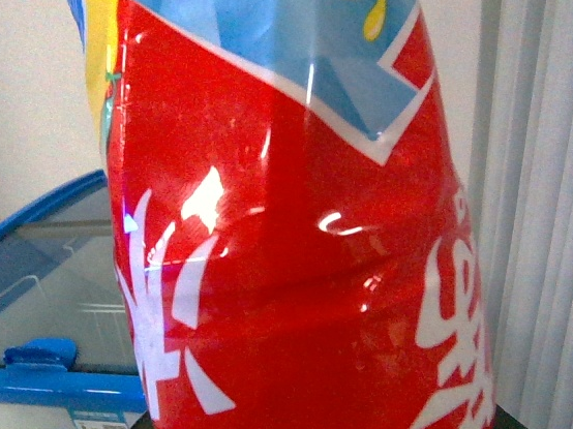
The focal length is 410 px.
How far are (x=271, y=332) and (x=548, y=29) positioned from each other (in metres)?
0.578

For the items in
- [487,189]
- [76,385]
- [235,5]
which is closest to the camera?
[235,5]

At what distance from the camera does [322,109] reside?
2.32 inches

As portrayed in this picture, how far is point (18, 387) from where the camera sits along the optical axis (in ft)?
1.475

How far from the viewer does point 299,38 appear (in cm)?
5.8

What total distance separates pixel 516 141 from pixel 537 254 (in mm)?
161

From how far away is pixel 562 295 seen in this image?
505mm

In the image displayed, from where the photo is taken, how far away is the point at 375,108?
0.206 feet

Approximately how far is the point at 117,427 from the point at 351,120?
49.9 cm

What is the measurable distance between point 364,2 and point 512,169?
0.634 m

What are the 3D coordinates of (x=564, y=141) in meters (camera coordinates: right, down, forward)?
(0.322, -0.085, 0.487)

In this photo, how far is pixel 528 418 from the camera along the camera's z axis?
636mm

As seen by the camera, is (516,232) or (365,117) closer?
(365,117)

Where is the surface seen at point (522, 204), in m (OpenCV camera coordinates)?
(0.330, -0.014, 0.583)

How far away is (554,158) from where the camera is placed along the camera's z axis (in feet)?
1.657

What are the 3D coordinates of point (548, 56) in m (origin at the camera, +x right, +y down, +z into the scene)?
(0.306, -0.185, 0.492)

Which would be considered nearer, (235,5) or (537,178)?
(235,5)

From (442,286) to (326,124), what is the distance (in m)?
0.031

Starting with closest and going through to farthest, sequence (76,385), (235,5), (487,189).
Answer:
1. (235,5)
2. (76,385)
3. (487,189)

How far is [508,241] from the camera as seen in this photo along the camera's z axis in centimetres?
64.6

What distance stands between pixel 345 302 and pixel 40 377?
20.75 inches

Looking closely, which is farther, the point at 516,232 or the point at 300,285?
the point at 516,232

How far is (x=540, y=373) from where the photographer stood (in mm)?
578
